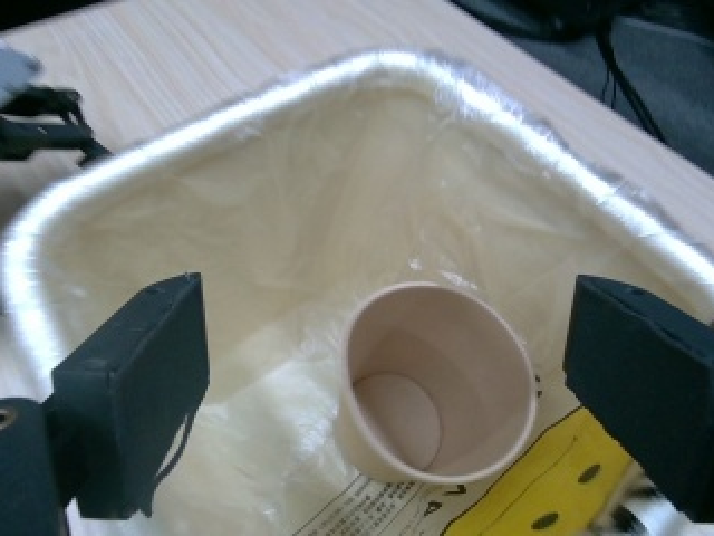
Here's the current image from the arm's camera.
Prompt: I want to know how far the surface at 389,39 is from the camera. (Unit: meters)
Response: approx. 0.449 m

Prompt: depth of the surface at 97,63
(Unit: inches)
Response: approx. 15.7 in

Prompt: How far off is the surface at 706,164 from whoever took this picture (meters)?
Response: approx. 1.376 m

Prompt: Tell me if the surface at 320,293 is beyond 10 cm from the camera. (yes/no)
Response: yes

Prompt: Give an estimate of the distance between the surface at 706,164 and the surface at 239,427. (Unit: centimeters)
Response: approx. 157.9 cm

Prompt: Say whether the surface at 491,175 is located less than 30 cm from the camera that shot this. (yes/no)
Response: yes

